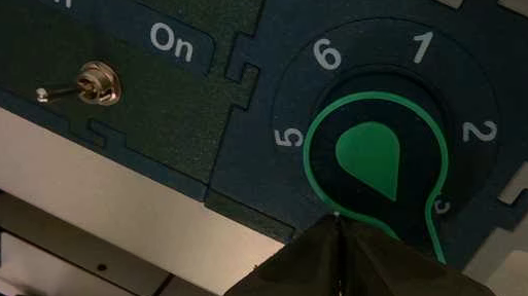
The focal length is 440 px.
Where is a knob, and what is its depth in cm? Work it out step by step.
Position in the image: (377, 165)
Opposite edges: (304, 162), (448, 171)
Apparent size = √((448 − 304)² + (171 − 162)²) = 144 px
True size ≈ 4.1 cm
Depth = focal length × true size / apparent size = 440 × 4.1 / 144 = 12.5 cm
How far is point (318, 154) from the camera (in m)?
0.128
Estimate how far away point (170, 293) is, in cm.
48.8
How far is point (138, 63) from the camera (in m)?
0.152
